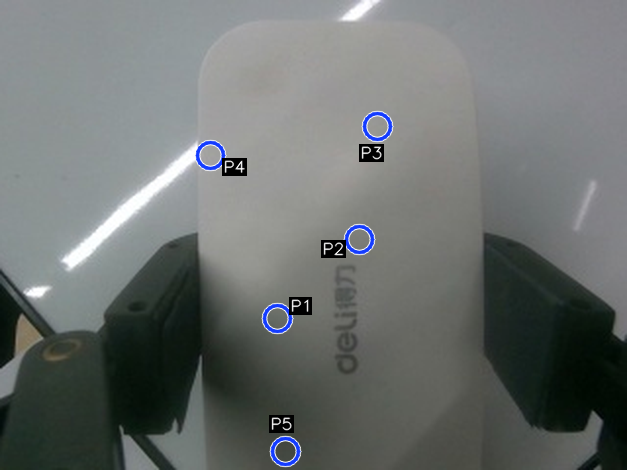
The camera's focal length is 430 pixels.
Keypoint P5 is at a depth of 8.7 cm.
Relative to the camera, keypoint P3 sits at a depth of 9.6 cm.
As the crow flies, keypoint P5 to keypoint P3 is 7.3 cm.
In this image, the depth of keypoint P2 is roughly 9.3 cm.
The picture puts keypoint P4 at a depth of 9.3 cm.
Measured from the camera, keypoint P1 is 9.0 cm away.
